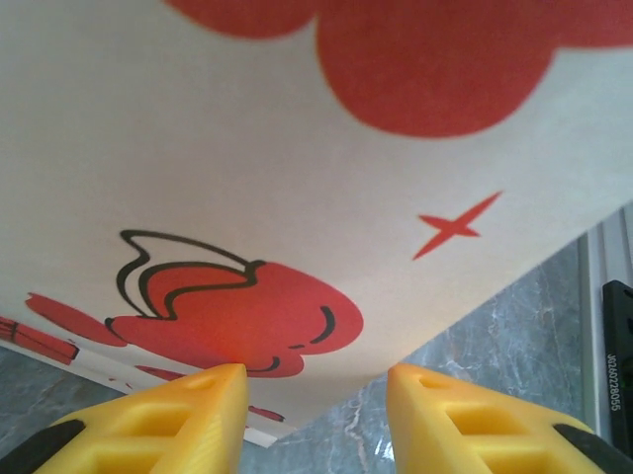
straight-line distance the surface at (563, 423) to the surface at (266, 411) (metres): 0.09
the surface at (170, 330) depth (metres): 0.09
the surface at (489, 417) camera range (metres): 0.07
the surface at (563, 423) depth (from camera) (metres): 0.06
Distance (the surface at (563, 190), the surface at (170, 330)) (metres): 0.08
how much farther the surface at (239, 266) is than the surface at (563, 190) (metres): 0.02
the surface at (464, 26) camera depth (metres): 0.03
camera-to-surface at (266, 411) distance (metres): 0.13
